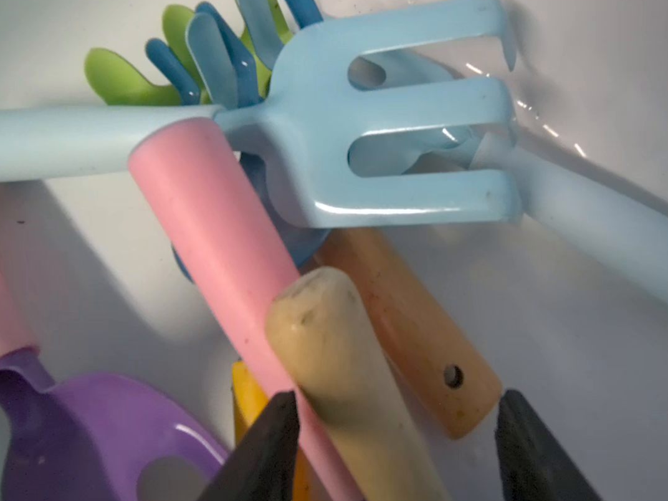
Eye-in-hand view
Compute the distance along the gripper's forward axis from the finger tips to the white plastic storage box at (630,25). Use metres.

roughly 0.074 m

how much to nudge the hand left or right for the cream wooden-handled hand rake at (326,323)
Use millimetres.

left: 13 mm

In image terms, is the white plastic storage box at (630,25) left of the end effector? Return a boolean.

false

